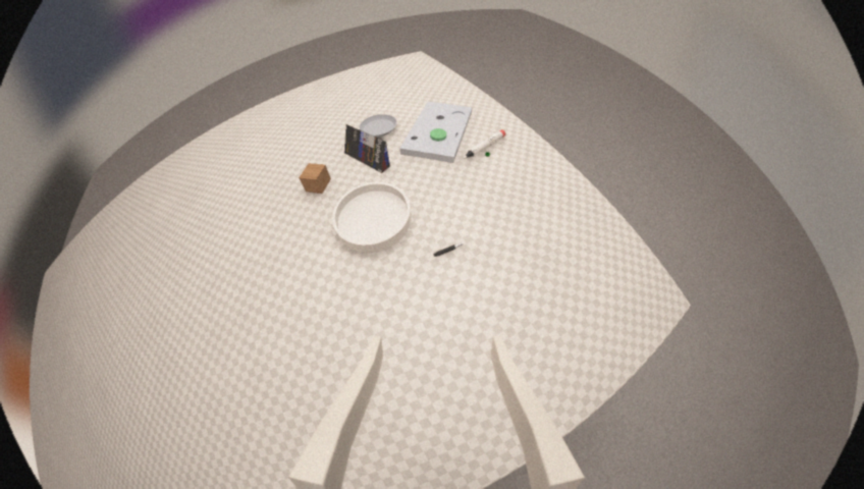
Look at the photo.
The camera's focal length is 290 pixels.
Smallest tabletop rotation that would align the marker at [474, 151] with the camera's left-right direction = 43 deg
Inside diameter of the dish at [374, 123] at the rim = 80 mm
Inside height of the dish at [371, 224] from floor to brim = 17 mm
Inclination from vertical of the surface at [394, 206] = 90 deg
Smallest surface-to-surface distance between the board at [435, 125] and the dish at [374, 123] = 37 mm
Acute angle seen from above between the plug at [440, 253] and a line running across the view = 24 deg
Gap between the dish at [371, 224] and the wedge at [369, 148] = 43 mm
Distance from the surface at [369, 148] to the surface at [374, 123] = 132 mm
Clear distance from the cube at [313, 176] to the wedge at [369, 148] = 64 mm
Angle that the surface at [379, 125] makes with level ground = 0 deg
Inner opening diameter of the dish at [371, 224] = 114 mm
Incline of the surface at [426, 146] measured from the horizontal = 1 deg
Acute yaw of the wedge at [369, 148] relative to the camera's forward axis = 50 deg
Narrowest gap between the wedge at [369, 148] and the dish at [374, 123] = 35 mm
